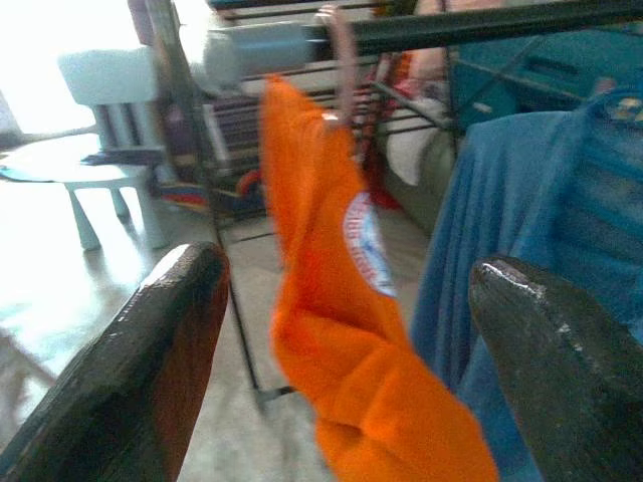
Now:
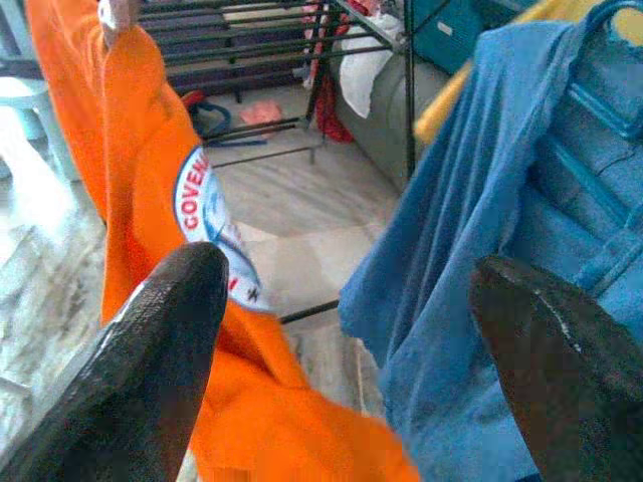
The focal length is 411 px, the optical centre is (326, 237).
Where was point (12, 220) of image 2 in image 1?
[100, 282]
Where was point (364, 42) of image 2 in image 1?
[411, 122]
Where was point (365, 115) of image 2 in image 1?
[413, 183]
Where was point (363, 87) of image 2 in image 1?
[411, 159]
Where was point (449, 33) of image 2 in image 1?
[489, 110]
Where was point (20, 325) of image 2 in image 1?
hidden
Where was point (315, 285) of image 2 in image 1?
hidden
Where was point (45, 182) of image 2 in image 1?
[129, 250]
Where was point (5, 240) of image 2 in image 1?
[96, 300]
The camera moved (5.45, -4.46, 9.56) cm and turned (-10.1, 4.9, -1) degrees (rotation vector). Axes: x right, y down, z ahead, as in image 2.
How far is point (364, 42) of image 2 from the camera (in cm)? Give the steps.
In image 1: (411, 122)
Lens distortion: small
Without the rotation = (411, 122) rotated by (10.1, -4.9, 1) degrees = (382, 43)
Shift in x = 382 − 364 = 18 px
Pixels from centre = 382 − 326 = 56 px
Depth = (focal length × move right − pixels from centre × move ahead) ÷ shift = (411 × 5.45 − 56 × 9.56) ÷ 18 = (2239.95 − 535.36) ÷ 18 = 1704.59 ÷ 18 = 94.7 cm
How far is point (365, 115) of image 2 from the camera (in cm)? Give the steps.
In image 1: (413, 183)
Lens distortion: small
Without the rotation = (413, 183) rotated by (10.1, -4.9, 1) degrees = (381, 109)
Shift in x = 381 − 365 = 16 px
Pixels from centre = 381 − 326 = 55 px
Depth = (focal length × move right − pixels from centre × move ahead) ÷ shift = (411 × 5.45 − 55 × 9.56) ÷ 16 = (2239.95 − 525.8) ÷ 16 = 1714.15 ÷ 16 = 107.1 cm
